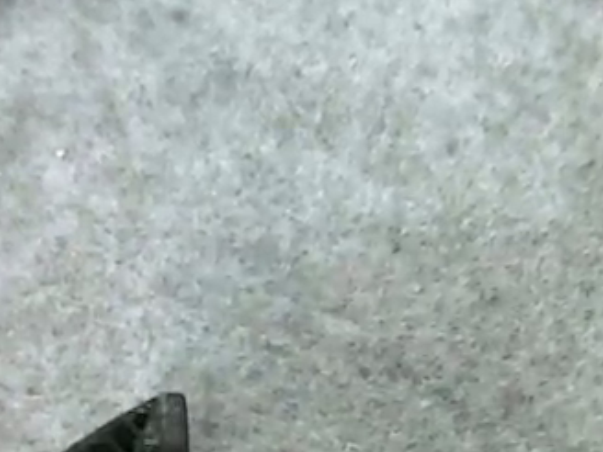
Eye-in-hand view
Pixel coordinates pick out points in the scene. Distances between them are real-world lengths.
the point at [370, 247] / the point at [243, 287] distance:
2.1 cm
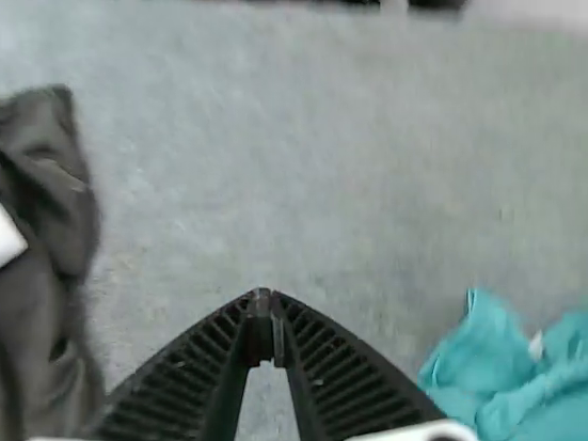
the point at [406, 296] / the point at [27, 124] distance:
31.6 cm
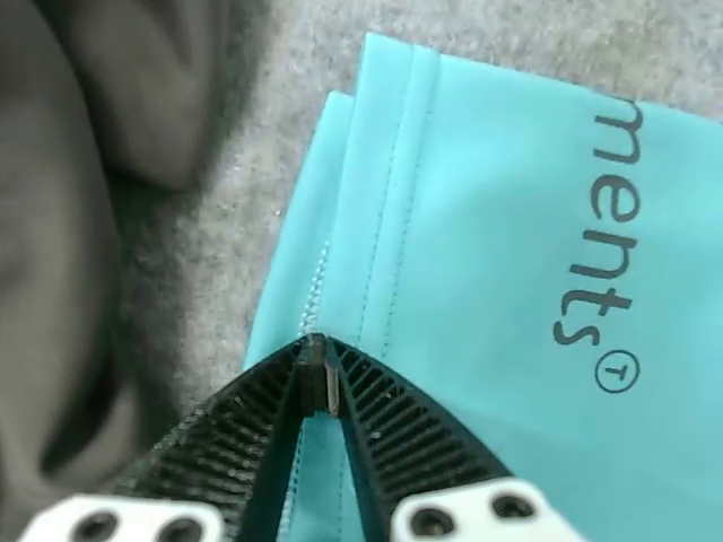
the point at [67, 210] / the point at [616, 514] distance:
14.2 cm
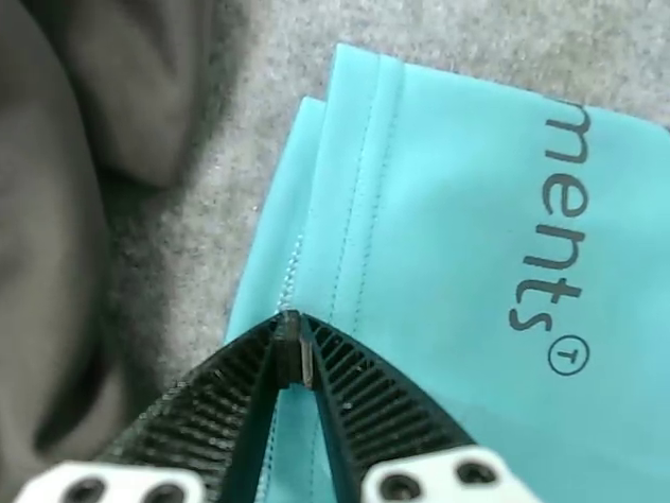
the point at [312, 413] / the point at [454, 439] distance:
4.7 cm
